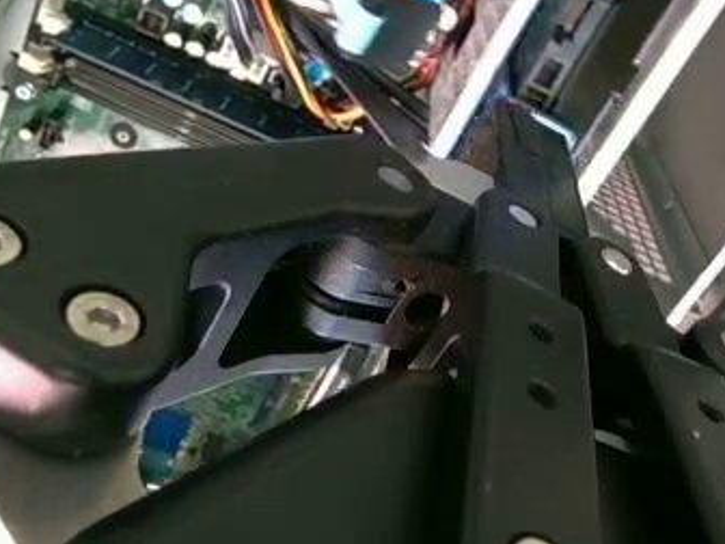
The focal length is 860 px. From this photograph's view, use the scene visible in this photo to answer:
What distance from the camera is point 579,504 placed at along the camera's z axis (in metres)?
0.07

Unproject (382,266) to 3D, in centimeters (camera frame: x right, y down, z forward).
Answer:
(0.3, -0.1, 11.6)

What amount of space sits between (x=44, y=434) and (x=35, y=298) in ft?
0.04

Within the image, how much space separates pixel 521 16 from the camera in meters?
0.21

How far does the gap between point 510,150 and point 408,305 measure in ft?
0.13

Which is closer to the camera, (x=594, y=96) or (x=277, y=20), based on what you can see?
(x=594, y=96)

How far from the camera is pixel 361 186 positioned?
0.359 feet

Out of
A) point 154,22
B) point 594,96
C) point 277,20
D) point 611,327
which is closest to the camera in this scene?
point 611,327

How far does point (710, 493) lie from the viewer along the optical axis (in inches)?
3.11

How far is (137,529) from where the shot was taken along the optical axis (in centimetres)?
6.4

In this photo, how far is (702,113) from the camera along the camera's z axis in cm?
31.1

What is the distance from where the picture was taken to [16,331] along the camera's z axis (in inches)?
2.76

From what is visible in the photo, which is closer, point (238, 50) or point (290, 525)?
point (290, 525)

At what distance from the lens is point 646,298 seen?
0.386 feet

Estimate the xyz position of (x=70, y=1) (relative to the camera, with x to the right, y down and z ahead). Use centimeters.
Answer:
(-11.8, -11.0, 35.3)

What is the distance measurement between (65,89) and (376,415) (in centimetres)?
32.4

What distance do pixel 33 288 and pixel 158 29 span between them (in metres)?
0.29

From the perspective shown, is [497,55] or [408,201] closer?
[408,201]

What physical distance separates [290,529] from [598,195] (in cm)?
24.7

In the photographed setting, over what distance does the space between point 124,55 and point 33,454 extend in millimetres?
297

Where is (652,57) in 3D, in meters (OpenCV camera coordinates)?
(0.073, -0.054, 0.206)

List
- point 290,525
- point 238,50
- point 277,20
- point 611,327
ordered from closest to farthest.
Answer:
1. point 290,525
2. point 611,327
3. point 277,20
4. point 238,50

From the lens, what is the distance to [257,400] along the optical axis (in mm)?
465
